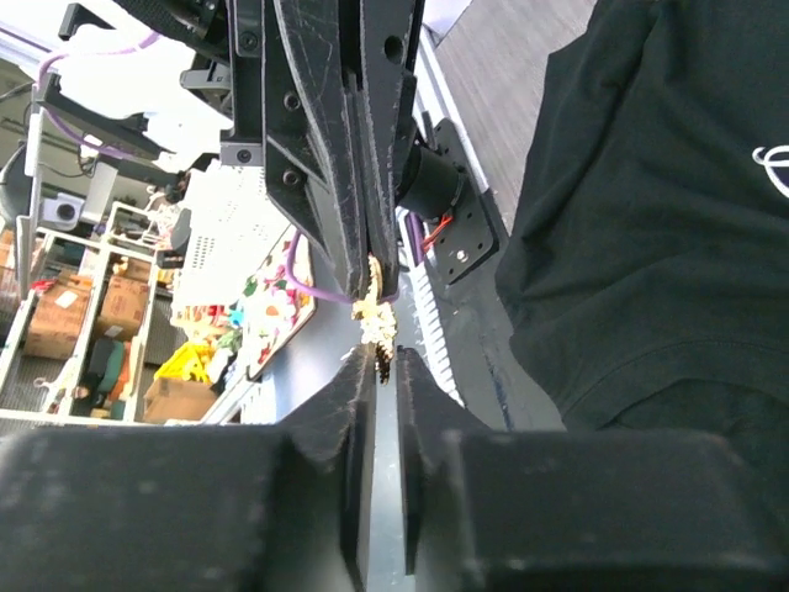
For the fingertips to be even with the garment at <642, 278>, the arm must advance 121 millimetres.
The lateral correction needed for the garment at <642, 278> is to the right.
